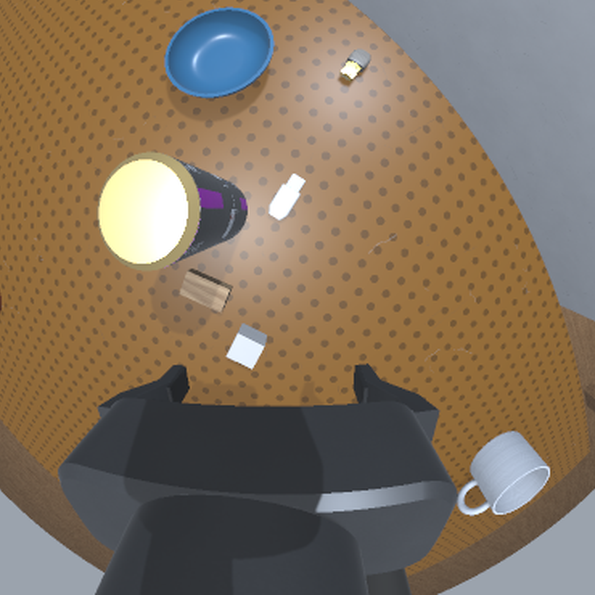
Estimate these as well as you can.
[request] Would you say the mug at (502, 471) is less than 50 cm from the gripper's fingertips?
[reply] Yes
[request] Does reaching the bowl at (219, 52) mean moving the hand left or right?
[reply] left
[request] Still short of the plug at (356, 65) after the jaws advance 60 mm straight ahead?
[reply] Yes
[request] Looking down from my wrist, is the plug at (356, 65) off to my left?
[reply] No
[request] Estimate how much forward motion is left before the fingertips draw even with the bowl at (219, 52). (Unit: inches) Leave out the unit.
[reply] 4.1
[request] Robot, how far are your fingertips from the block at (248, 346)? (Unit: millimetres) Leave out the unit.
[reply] 96
